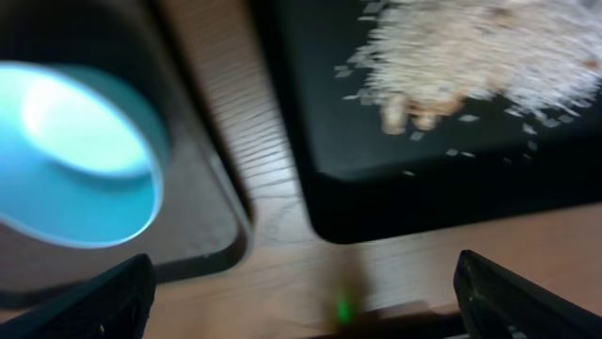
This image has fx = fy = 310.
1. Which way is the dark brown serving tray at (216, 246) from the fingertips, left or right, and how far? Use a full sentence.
The lateral move that lines the hand up with the dark brown serving tray at (216, 246) is 2.9in to the left.
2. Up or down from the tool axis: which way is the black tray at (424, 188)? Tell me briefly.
You'd move down.
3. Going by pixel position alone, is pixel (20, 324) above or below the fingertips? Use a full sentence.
In the picture, pixel (20, 324) is below the fingertips.
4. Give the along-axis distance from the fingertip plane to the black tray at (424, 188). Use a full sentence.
To be level with the black tray at (424, 188), the gripper must still advance 5.2in.
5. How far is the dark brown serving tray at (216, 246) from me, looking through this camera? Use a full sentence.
The photo places the dark brown serving tray at (216, 246) at a depth of 10.7in.
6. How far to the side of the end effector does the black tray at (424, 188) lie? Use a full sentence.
The sideways correction needed to align the end effector with the black tray at (424, 188) is 3.7in to the right.
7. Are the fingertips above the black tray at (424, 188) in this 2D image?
No.
